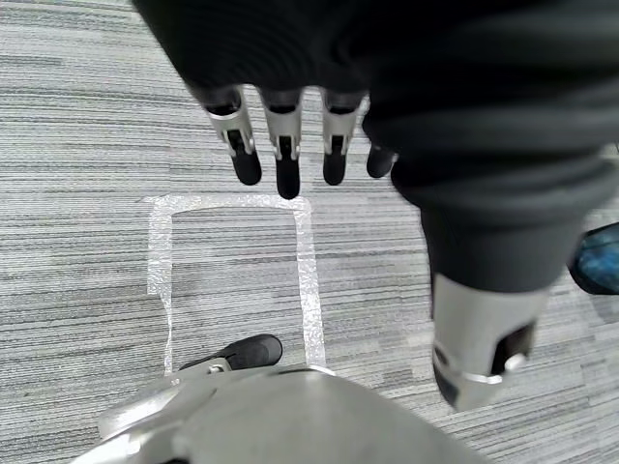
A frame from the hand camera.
Which is at a greater distance from the camera, the point at (38, 358) or the point at (194, 404)?
=> The point at (38, 358)
Compute the depth of the point at (456, 449) in camera coordinates. A rough figure will do.
=> 0.14 metres
Find the distance between the point at (123, 35) and the camera. A rough figure will do.
=> 0.57 metres
How far from the camera would you say the point at (569, 229) is? A rough figure will do.
=> 0.05 metres
